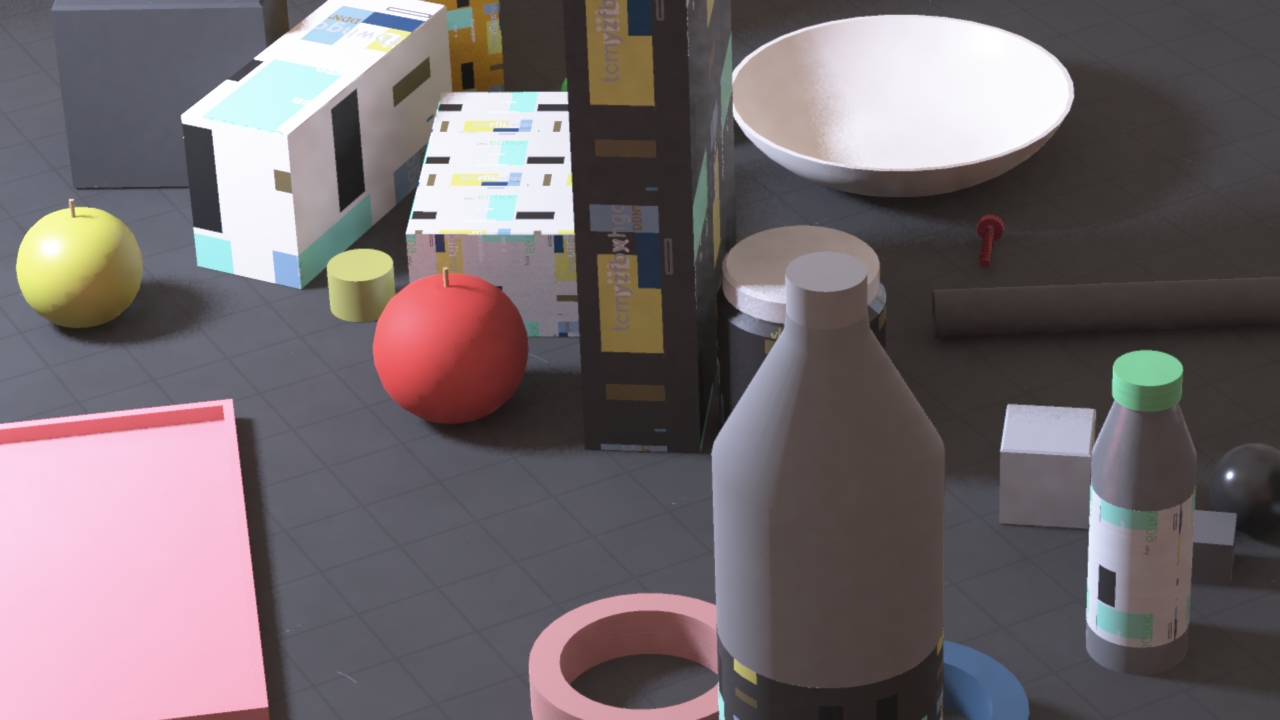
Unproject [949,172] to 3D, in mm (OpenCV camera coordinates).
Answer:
(167, -101, 2007)

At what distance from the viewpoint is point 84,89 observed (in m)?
2.072

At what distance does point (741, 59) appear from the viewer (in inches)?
87.42

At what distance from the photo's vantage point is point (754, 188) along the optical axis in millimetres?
2080

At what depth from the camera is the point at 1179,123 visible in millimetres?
2130

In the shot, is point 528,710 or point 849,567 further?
point 528,710

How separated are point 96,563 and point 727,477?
0.485 meters

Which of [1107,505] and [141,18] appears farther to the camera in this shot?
[141,18]

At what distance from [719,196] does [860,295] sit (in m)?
0.544

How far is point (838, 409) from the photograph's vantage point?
1.365 metres

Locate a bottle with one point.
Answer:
(829, 522)

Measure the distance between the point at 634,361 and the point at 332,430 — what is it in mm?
165

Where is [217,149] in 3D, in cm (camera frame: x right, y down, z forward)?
(-22.4, -11.2, 197.7)

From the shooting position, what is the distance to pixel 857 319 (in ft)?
4.473

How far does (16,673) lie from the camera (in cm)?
169.6

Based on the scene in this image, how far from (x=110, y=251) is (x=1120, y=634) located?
592 millimetres

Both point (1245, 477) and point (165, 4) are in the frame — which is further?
point (165, 4)

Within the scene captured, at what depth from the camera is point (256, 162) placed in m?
1.969
